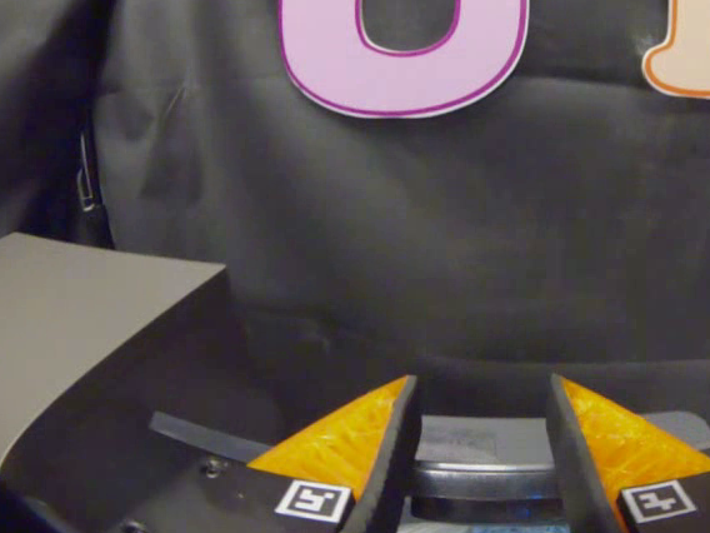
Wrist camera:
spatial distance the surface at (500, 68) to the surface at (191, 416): 393 millimetres
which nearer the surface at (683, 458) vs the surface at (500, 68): The surface at (683, 458)
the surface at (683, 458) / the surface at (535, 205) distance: 344 millimetres
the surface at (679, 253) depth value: 330 millimetres
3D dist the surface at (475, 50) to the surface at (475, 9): 46 millimetres
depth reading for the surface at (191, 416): 231 millimetres
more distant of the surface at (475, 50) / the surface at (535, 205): The surface at (535, 205)
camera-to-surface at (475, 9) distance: 286 millimetres
